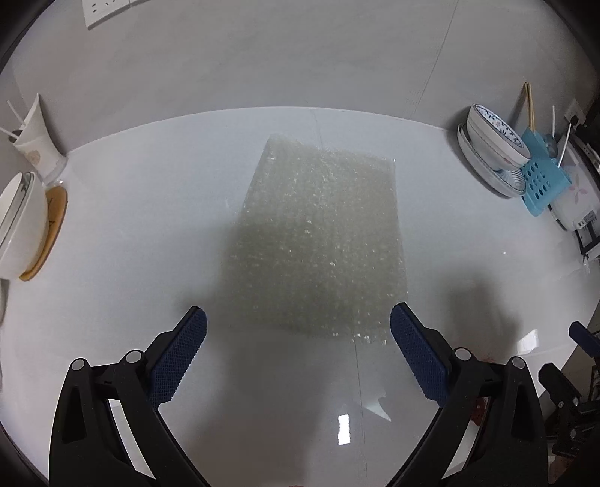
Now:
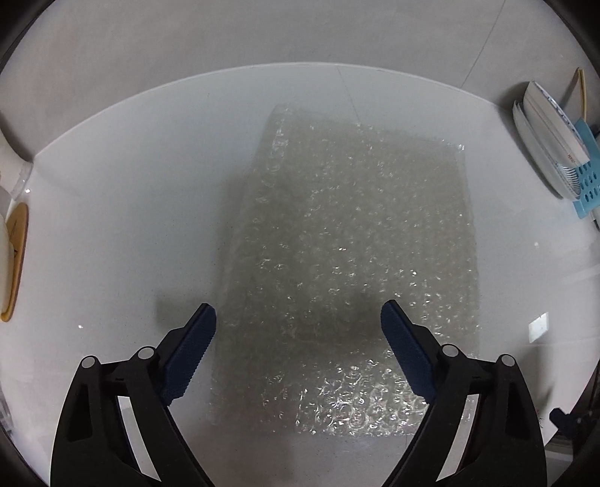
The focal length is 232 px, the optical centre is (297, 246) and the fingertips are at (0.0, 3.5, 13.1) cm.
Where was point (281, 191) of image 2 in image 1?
[271, 205]
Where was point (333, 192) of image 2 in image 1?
[305, 202]
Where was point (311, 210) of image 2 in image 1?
[289, 216]
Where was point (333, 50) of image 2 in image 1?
[310, 97]
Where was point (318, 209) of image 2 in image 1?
[293, 216]
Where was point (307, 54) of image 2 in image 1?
[292, 101]
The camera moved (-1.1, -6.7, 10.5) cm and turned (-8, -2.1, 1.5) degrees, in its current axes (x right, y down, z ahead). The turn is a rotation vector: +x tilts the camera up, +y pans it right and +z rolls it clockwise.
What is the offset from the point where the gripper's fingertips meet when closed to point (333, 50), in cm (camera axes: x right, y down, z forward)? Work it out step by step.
Match in image 1: (310, 97)
Lens distortion: too large to triangulate
Depth by eye ~ 18.7 cm
Right of the camera ~ 4.0 cm
Down from the camera ~ -21.9 cm
Offset = (right, down, depth) - fingertips = (4.0, -21.9, 18.7) - (0.0, 3.5, 13.1) = (4.0, -25.4, 5.6) cm
Between the fingers? no
